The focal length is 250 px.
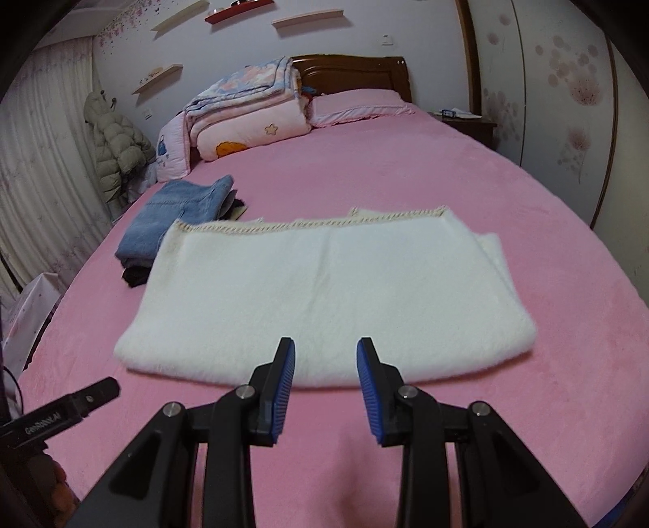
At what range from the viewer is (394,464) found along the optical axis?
16.3 cm

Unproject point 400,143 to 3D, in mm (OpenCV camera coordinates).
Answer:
(271, -490, 779)

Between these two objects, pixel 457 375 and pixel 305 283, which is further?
pixel 305 283

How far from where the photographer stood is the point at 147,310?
326 mm

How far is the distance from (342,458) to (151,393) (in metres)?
0.263

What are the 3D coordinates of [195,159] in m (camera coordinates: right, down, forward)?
(-0.771, -0.713, 1.207)

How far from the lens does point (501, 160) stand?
0.596m

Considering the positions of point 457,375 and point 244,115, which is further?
point 244,115

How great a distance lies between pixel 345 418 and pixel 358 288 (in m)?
0.148

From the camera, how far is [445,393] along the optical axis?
0.203 m

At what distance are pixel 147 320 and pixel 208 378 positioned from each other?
0.540ft

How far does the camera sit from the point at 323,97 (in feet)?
4.368

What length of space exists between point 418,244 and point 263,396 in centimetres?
32.1

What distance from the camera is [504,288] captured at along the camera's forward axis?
0.805 feet

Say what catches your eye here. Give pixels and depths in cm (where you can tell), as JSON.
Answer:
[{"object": "flowered wardrobe", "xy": [568, 81]}, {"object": "puffy coat", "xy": [113, 146]}, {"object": "pillow", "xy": [357, 103], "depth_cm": 121.2}, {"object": "dark wooden headboard", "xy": [353, 73], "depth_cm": 126.0}, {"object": "bed", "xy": [446, 182], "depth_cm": 52.3}]

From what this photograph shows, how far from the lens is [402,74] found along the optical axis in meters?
1.238

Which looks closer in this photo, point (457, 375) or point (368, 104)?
point (457, 375)

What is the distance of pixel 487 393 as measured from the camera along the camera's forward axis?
0.188 m
